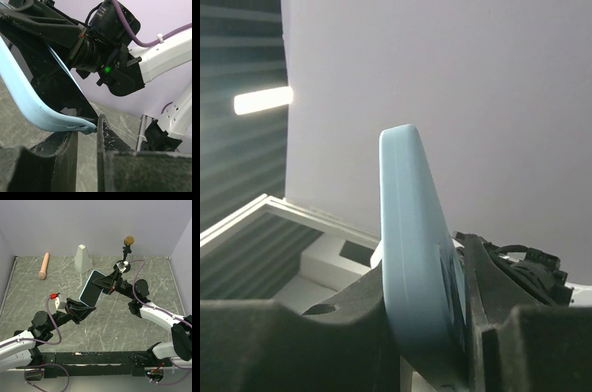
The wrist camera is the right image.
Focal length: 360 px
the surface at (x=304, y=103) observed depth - 0.860 m
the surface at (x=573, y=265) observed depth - 0.762 m
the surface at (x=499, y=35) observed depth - 0.622 m
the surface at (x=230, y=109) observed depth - 2.461 m
